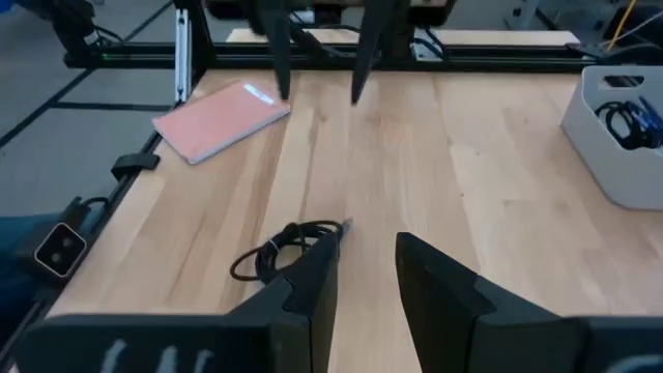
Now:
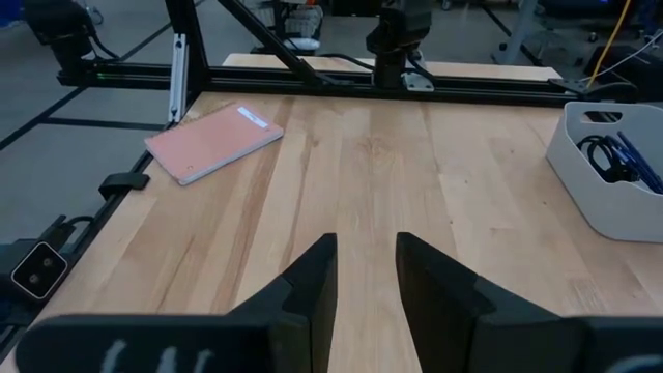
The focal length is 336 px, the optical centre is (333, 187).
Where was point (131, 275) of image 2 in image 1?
[147, 253]
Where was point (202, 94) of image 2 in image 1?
[207, 72]
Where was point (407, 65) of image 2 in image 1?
[416, 35]
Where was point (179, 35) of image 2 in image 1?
[181, 11]
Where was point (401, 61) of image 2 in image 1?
[409, 31]
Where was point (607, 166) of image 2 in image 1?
[626, 133]
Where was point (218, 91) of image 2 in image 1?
[223, 69]
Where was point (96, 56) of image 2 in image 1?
[100, 36]
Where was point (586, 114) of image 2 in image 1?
[605, 79]
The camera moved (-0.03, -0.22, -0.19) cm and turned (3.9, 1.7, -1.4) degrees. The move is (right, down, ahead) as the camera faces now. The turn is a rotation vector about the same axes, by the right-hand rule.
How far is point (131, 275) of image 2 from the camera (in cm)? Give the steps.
Same point in image 1: (147, 253)
Lens distortion: small
Without the rotation = (147, 253) rotated by (-3.9, -1.7, 1.4) degrees = (129, 274)
Parallax in x = 129 - 131 = -2 px, too small to triangulate
Depth ≈ 34.2 cm
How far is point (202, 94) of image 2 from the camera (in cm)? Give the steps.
Same point in image 1: (207, 72)
Lens distortion: small
Without the rotation = (207, 72) rotated by (-3.9, -1.7, 1.4) degrees = (201, 93)
Parallax in x = 201 - 202 = -1 px, too small to triangulate
Depth ≈ 61.6 cm
